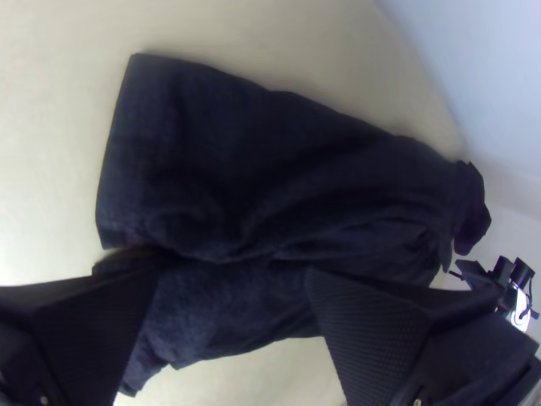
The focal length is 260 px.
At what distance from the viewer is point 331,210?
7.63 inches

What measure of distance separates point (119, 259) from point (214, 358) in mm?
111

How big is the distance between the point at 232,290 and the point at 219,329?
3.3 centimetres

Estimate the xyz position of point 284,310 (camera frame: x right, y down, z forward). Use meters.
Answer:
(0.013, 0.086, 0.198)

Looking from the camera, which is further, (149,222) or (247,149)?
(247,149)

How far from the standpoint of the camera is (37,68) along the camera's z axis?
0.259 feet

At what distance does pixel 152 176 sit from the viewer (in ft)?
0.400

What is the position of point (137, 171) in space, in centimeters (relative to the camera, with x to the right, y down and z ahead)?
(-6.7, -1.7, 12.0)

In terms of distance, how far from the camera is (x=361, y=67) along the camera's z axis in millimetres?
218

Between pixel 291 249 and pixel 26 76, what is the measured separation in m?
0.201

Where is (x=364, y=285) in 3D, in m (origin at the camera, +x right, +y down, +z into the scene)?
(0.029, 0.024, 0.071)

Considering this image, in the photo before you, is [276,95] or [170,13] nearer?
[170,13]

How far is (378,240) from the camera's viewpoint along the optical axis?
0.253m

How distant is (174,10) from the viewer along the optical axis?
115mm

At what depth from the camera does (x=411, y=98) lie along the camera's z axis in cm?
29.1

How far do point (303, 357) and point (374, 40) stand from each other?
0.373 metres

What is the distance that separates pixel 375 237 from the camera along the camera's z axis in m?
0.247

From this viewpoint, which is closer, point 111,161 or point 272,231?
point 111,161

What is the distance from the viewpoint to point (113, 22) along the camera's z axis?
9.7cm

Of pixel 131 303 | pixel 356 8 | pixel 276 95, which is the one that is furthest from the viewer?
pixel 356 8

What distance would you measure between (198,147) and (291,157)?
0.214 ft

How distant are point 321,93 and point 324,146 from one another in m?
0.047

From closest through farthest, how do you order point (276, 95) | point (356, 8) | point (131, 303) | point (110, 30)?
point (131, 303)
point (110, 30)
point (276, 95)
point (356, 8)
